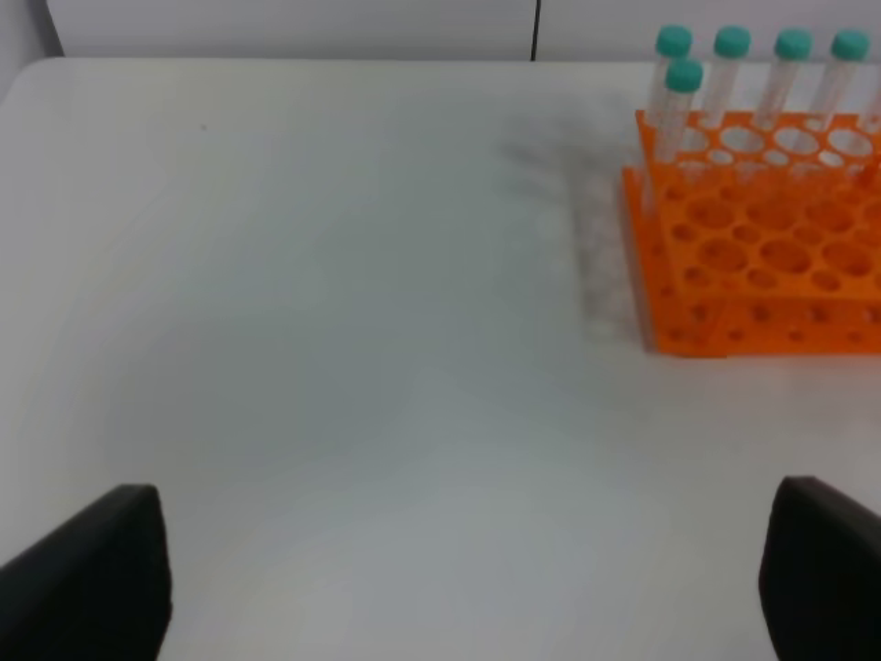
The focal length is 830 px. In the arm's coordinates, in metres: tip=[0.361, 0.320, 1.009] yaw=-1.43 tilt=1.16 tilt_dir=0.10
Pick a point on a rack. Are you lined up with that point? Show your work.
Rack: pixel (757, 248)
Spot straight below the gripper: below the image
Error right in the image: about 0.191 m
Error up in the image: about 0.300 m
Image right, in the arm's axes = (cos(yaw), sin(yaw)) = (cos(-1.43), sin(-1.43)) = (0.140, -0.990)
Image up, in the arm's axes = (-sin(yaw), cos(yaw)) = (0.990, 0.140)
Move = error right * image right + error up * image up = 0.191 * (0.140, -0.990) + 0.300 * (0.990, 0.140) = (0.324, -0.147) m
Target = tip + move = (0.361, 0.320) + (0.324, -0.147) = (0.685, 0.173) m
Distance to move = sqrt(0.324^2 + (-0.147)^2) = 0.356 m
Lined up (within 0.02 m)? 0.356 >= 0.02, so no
